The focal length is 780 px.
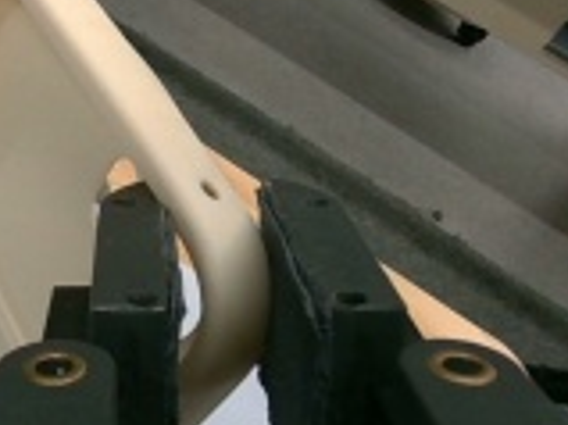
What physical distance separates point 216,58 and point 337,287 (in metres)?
1.51

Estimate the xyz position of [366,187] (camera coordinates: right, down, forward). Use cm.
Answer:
(14.5, -4.7, 149.2)

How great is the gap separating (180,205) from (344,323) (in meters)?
0.03

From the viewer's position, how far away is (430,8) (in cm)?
194.7

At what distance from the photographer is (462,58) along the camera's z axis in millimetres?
1950

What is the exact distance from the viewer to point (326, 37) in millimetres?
1767

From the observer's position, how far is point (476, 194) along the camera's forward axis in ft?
5.31

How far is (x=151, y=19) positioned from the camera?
5.080ft

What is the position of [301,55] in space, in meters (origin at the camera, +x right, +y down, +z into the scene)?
(0.031, -0.336, 1.680)

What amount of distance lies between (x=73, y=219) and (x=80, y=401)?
0.210 feet

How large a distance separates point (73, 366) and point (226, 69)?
151.4 cm

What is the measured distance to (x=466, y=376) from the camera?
2.88 inches

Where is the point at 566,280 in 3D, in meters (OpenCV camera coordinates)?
(0.513, 0.125, 1.556)

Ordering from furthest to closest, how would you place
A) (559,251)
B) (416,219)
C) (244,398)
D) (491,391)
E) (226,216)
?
(559,251)
(416,219)
(244,398)
(226,216)
(491,391)

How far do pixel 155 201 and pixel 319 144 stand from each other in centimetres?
142.4

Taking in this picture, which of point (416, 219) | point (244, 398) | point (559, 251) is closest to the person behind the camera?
point (244, 398)

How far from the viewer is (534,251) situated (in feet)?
5.17

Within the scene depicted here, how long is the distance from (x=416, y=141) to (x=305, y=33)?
34.3 cm

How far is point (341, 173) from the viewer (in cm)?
148.8

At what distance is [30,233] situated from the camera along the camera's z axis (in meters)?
0.13

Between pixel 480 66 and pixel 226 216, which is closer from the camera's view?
pixel 226 216

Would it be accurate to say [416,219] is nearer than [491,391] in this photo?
No

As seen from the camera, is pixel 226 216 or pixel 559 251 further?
pixel 559 251
